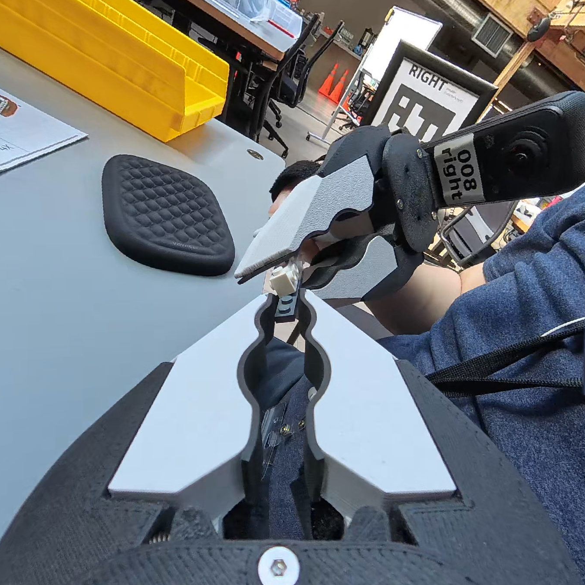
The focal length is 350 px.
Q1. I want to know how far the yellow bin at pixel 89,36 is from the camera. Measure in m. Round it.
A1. 0.47 metres

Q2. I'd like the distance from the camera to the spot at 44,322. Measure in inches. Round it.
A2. 9 inches

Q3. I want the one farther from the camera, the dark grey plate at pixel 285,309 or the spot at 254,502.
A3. The spot at 254,502

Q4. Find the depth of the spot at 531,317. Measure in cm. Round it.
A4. 23 centimetres

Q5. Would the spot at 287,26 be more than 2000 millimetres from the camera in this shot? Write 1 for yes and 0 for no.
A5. 1

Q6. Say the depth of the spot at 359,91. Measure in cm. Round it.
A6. 515 centimetres

